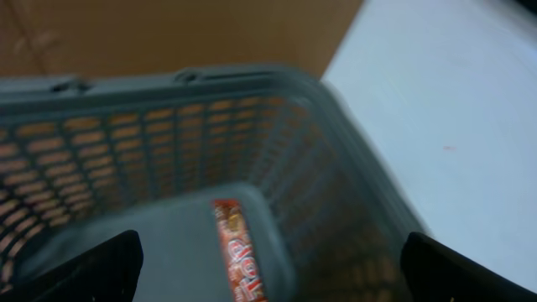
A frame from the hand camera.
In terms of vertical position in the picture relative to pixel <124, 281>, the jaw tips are further up.
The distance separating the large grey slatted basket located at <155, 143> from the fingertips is 28.8 centimetres.
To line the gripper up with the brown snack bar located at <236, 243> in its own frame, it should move 5.7 centimetres to the left and 26.4 centimetres down.
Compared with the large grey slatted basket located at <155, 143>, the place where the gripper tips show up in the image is lower.
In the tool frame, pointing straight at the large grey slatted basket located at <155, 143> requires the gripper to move down.
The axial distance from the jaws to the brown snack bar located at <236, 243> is 26.7 centimetres.
